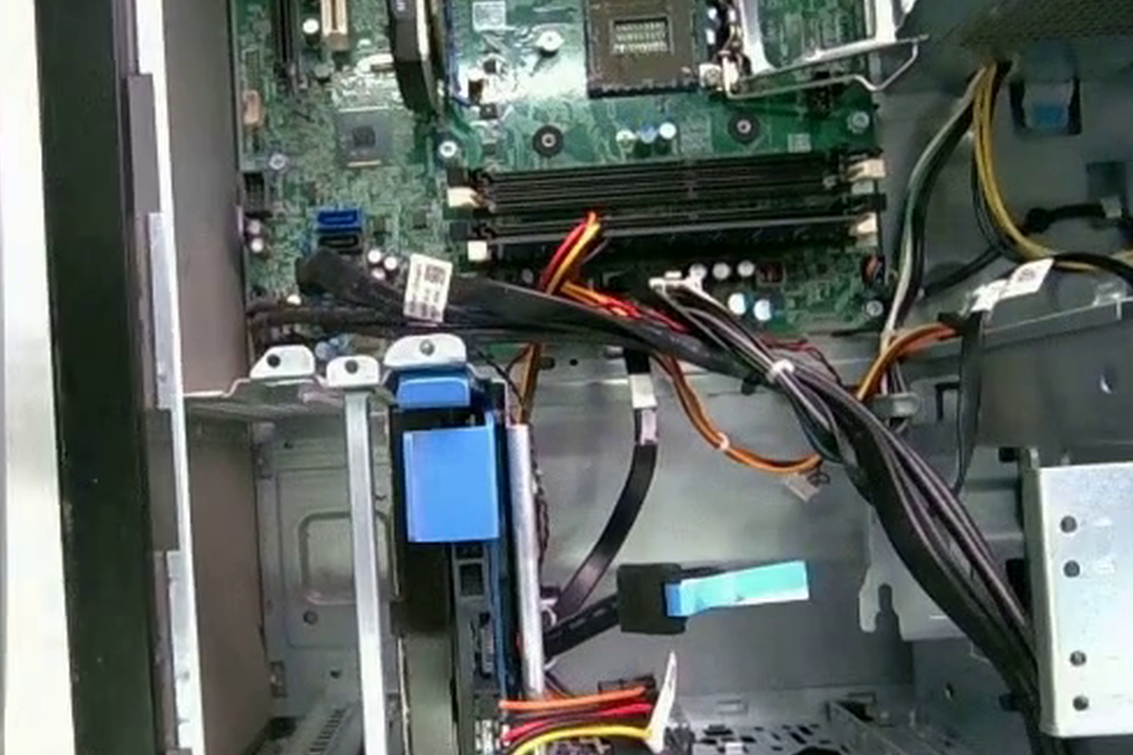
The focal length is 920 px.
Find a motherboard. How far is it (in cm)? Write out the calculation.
Position in the image: (487, 59)
Endpoints: (239, 104), (872, 104)
Size in the image = 872 - 239 = 633 px
Physical size ≈ 24.2 cm
Distance from the camera = focal length * physical size / size in the image = 920 * 24.2 / 633 = 35.2 cm
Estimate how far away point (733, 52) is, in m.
0.345
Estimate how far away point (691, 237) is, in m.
0.329
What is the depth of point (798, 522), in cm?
36.5
